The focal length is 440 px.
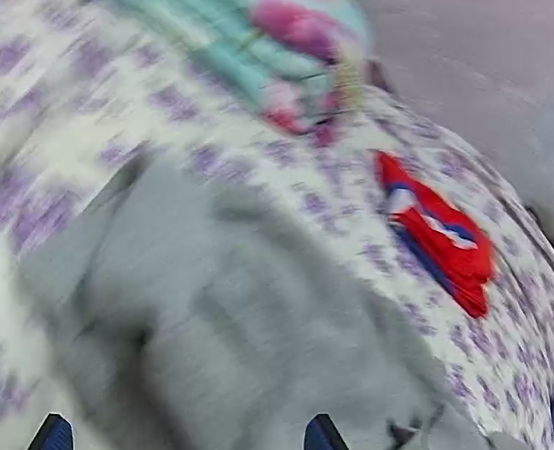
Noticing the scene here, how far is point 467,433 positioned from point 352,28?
543 millimetres

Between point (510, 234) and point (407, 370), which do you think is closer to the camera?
point (407, 370)

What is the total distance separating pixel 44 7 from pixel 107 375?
34.4 cm

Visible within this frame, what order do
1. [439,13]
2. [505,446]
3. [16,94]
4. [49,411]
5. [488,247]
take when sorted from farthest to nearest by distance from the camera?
1. [439,13]
2. [488,247]
3. [505,446]
4. [16,94]
5. [49,411]

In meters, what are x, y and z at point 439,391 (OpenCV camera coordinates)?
(0.144, 0.133, 0.341)

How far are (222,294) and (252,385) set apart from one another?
39 millimetres

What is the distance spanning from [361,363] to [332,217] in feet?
0.601

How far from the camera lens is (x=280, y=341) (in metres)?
0.204

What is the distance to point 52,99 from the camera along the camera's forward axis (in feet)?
0.858

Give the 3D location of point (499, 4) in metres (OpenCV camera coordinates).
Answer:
(0.444, -0.439, 0.695)

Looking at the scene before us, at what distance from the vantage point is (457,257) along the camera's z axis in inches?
23.21

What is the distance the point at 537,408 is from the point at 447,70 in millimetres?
627

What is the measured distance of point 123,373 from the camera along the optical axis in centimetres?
16.3

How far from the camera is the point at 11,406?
0.437 feet

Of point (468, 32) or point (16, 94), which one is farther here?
point (468, 32)

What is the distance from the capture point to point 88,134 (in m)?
0.268

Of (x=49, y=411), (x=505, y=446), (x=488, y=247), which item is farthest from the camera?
(x=488, y=247)

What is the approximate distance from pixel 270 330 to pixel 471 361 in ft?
1.301

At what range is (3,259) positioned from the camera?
172 millimetres

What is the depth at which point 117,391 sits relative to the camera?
0.526 feet

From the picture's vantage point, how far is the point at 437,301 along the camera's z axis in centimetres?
51.8

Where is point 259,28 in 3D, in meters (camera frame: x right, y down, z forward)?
(-0.010, -0.213, 0.442)

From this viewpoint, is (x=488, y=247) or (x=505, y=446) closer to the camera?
(x=505, y=446)
